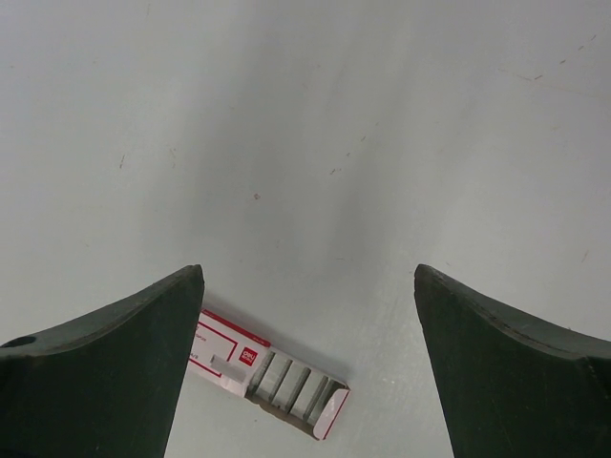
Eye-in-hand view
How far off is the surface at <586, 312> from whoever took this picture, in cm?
25 cm
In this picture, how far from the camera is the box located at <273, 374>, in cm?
25 cm
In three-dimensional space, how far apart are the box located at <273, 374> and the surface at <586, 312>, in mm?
214 mm
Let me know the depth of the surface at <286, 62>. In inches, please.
10 in
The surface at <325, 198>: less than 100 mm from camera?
no
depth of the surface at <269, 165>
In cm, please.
26 cm
